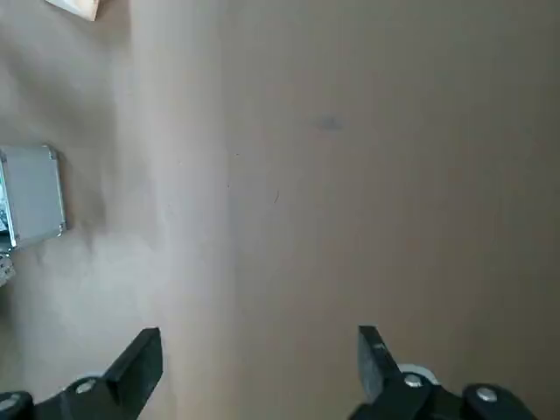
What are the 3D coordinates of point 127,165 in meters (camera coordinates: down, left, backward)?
(-0.080, 0.270, -0.593)

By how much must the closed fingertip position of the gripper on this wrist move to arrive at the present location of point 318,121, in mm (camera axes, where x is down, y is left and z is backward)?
(-201, -68, -394)

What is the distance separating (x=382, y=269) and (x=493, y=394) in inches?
20.25

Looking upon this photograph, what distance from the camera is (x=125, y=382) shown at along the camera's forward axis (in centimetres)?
10.8

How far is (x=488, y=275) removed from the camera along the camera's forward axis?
57.1 cm

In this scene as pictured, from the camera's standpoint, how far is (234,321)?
629mm

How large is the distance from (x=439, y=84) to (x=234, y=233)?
412 millimetres

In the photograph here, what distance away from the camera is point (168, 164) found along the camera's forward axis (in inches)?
23.07

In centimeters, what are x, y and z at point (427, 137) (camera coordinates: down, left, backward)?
(-11.8, -23.4, -53.9)

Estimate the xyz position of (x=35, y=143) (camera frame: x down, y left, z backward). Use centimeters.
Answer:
(-12.3, 44.0, -60.2)

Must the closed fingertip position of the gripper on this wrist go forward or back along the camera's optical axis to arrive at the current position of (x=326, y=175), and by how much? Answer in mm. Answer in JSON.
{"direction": "forward", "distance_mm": 409}

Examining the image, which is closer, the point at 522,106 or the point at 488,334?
the point at 522,106

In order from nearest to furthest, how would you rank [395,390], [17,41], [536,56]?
[395,390] → [536,56] → [17,41]

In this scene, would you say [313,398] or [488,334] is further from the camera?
[313,398]

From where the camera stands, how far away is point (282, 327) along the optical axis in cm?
62.2

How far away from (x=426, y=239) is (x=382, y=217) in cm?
8.3

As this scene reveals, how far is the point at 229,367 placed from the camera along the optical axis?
2.122ft

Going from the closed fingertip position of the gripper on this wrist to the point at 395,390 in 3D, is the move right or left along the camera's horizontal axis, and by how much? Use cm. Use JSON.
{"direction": "right", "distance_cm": 4.0}

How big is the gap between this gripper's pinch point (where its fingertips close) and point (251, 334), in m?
0.508

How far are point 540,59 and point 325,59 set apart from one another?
12.57 inches

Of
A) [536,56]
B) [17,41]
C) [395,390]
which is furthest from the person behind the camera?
[17,41]

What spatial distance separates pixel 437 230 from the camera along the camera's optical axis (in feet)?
1.853

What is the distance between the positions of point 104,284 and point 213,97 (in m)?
0.406

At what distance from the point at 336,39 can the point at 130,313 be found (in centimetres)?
60.8

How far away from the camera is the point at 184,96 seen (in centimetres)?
56.2

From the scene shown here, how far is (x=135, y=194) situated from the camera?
0.602 meters

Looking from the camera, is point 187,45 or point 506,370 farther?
point 506,370
